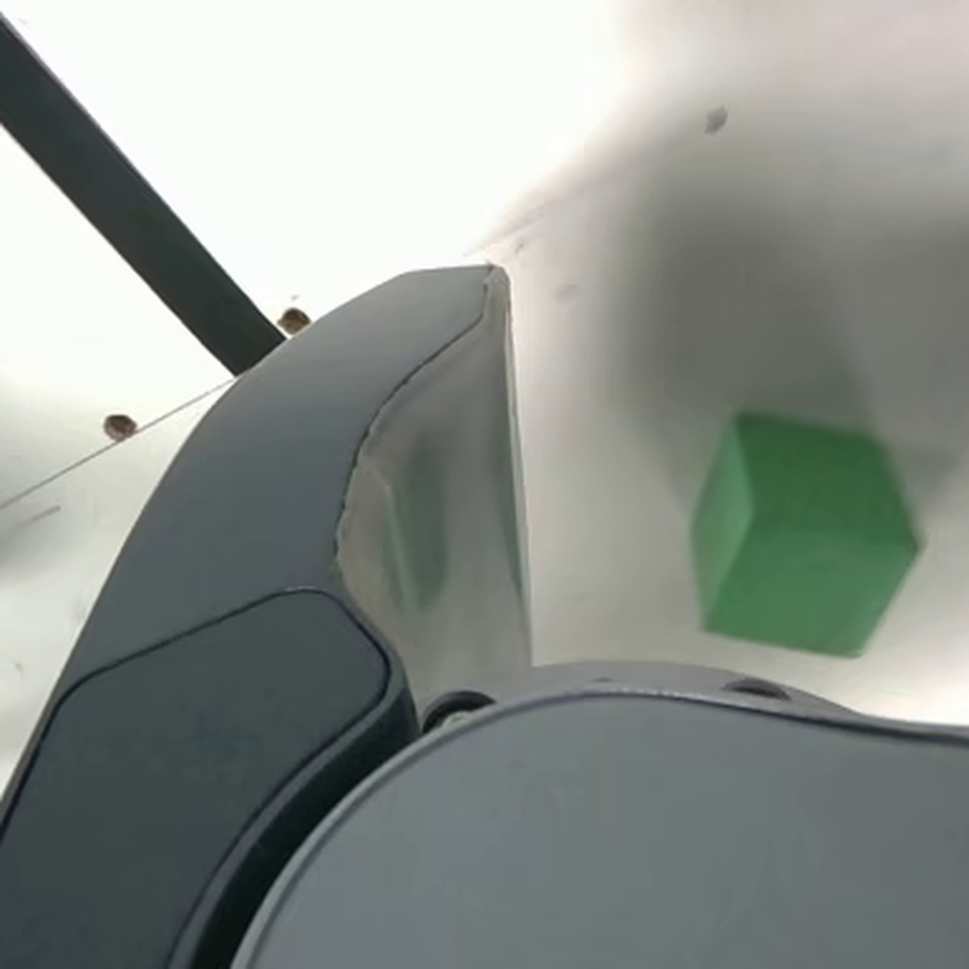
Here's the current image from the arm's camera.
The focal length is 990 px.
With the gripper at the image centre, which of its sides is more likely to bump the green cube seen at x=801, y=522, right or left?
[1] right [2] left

1

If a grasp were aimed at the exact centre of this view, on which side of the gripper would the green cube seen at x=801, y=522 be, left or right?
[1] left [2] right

2

